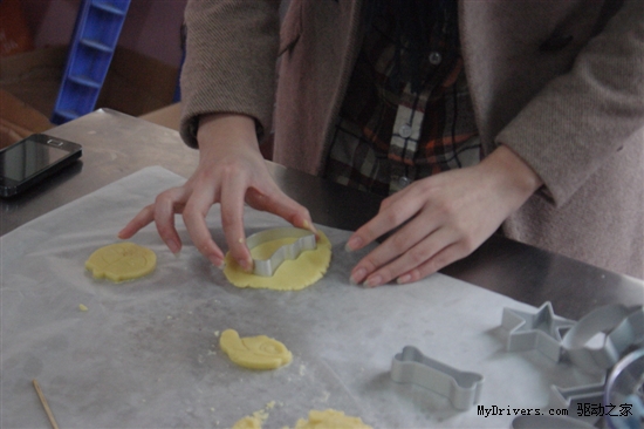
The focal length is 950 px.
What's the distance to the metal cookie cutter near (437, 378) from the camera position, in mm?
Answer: Close to 742 mm.
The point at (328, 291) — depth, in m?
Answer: Roughly 0.846 m.
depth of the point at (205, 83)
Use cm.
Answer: 92.7 cm, roughly.
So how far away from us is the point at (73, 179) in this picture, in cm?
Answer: 98.9 cm.
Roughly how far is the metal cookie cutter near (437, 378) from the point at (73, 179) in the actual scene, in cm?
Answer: Looks like 45.8 cm.
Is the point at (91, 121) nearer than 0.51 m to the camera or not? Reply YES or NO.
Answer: NO
